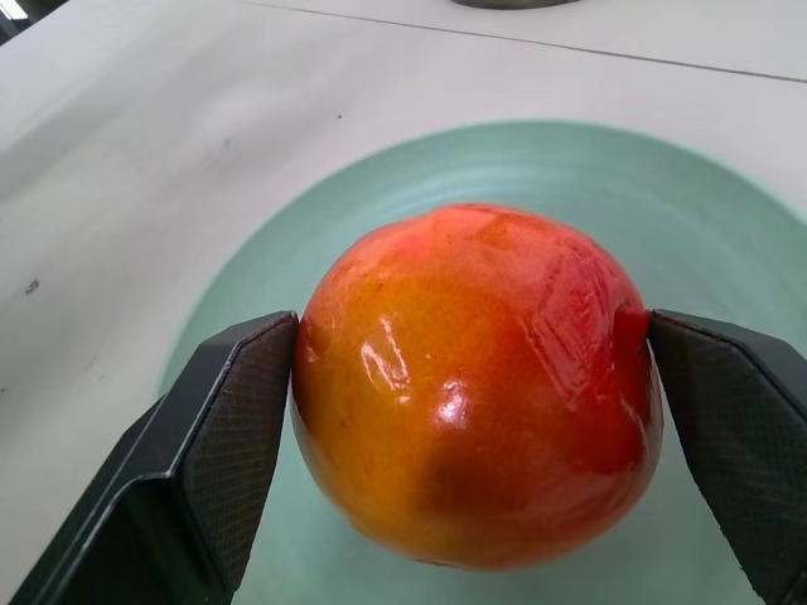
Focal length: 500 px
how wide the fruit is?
6.4 cm.

